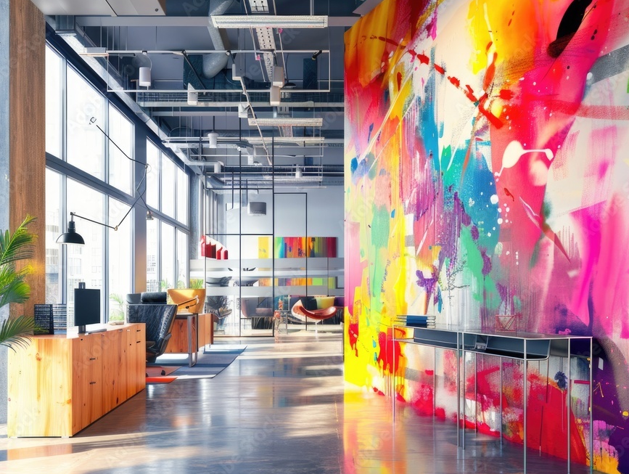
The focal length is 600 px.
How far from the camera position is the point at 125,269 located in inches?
418

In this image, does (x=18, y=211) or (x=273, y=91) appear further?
(x=273, y=91)

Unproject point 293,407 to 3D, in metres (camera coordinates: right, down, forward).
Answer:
(-0.20, 1.64, 5.75)

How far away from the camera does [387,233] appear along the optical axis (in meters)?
6.53

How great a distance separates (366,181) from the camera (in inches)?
278

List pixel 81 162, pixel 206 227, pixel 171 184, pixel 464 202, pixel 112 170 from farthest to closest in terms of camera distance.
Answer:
1. pixel 206 227
2. pixel 171 184
3. pixel 112 170
4. pixel 81 162
5. pixel 464 202

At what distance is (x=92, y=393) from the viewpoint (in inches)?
201

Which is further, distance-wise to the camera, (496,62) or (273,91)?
(273,91)

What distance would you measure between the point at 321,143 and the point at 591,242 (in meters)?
8.86

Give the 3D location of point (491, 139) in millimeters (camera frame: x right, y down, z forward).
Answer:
(1439, -796, 4945)

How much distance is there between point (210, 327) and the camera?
36.5ft

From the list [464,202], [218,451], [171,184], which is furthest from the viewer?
[171,184]

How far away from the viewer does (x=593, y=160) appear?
4.04 metres

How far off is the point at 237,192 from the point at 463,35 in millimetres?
13706

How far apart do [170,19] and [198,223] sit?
923 centimetres

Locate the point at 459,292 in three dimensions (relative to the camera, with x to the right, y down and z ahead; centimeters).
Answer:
(127, 48, 530)

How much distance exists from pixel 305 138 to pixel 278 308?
5726 millimetres

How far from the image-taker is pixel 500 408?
468 cm

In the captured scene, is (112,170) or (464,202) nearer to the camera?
(464,202)

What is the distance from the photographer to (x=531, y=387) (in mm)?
4514

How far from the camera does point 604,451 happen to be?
3885 millimetres

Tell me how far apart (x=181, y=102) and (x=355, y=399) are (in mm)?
5977

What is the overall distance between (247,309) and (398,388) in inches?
374
